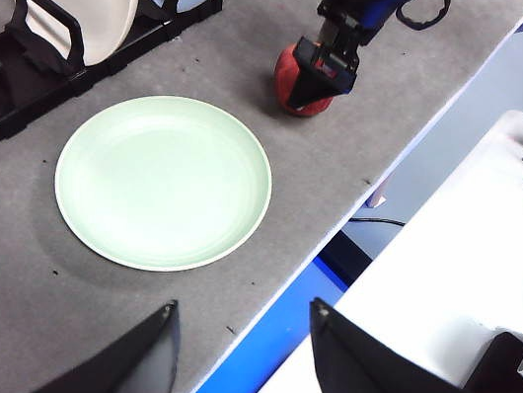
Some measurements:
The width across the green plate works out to 19.8 cm.
